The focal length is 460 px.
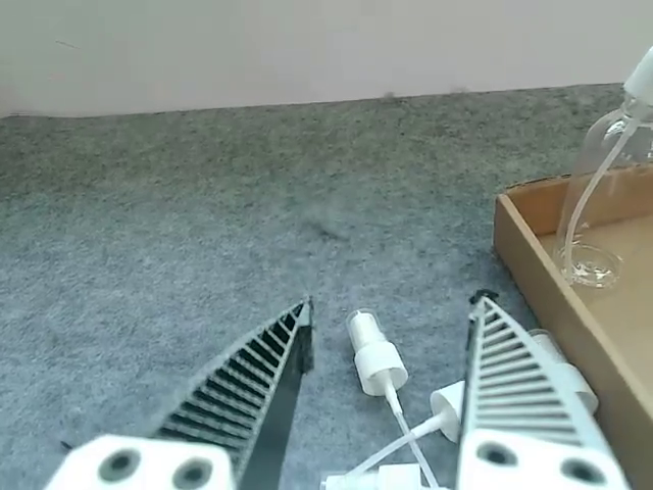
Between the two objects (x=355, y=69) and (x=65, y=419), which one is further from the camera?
(x=355, y=69)

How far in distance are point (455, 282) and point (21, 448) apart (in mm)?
248

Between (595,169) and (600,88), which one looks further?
(600,88)

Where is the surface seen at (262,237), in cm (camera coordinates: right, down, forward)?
(-4.5, -0.4, 32.4)

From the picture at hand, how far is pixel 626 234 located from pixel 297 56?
0.309 m

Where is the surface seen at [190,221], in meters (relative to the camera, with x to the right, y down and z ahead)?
(-0.103, -0.017, 0.349)

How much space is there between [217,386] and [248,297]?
0.188 metres

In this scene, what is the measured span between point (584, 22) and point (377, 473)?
386 mm

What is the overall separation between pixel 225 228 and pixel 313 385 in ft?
0.483

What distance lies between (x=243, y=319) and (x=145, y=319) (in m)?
0.063

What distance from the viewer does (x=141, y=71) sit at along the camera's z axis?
0.464 m

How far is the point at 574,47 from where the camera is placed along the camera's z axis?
392 millimetres

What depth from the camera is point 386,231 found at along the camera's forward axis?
1.019ft

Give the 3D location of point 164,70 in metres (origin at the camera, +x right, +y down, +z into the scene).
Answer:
(-0.160, -0.171, 0.460)

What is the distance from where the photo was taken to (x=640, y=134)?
7.73 inches

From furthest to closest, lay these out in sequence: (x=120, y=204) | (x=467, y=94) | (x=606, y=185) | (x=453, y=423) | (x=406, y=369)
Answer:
(x=467, y=94) → (x=120, y=204) → (x=606, y=185) → (x=406, y=369) → (x=453, y=423)

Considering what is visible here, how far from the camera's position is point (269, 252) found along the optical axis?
31.2 cm

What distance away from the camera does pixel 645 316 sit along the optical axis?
237 mm

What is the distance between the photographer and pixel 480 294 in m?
0.263

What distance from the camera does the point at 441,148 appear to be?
14.63 inches

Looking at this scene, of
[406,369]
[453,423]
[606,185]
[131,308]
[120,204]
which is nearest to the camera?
[453,423]

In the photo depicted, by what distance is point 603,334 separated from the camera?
0.189 meters
